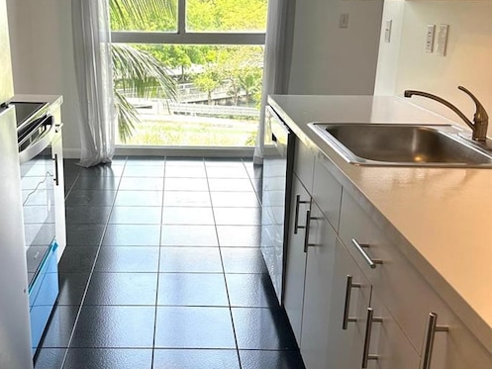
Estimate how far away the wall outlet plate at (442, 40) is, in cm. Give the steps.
Opposite edges: (443, 24), (441, 56)
True size ≈ 13.4 cm
Apparent size = sqrt((443 - 441)^2 + (56 - 24)^2) = 32 px
Focal length ≈ 600 px
Distance = focal length * true size / apparent size = 600 * 13.4 / 32 = 251.2 cm
